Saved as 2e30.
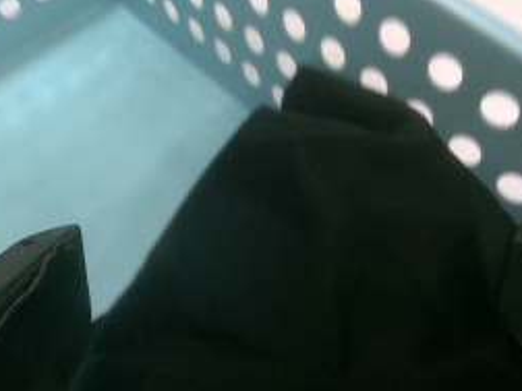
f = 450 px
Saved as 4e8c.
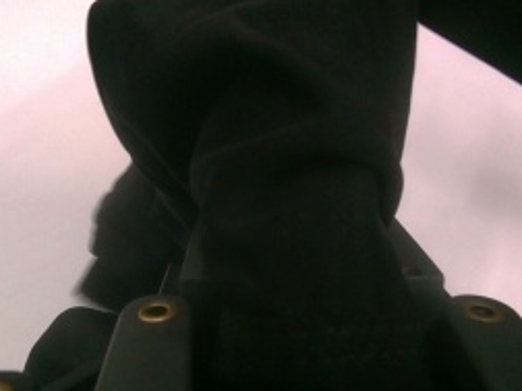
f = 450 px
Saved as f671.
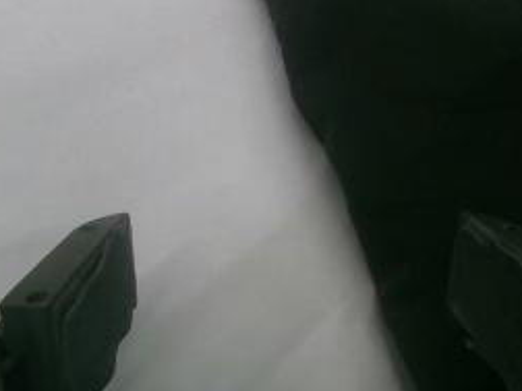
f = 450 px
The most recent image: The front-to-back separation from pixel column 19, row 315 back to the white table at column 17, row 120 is 72 mm.
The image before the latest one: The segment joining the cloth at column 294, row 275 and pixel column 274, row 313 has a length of 7 mm.
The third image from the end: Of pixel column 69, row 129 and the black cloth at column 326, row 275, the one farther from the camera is pixel column 69, row 129.
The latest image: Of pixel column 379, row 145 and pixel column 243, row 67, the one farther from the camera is pixel column 243, row 67.
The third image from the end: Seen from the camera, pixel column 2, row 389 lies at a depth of 60 mm.
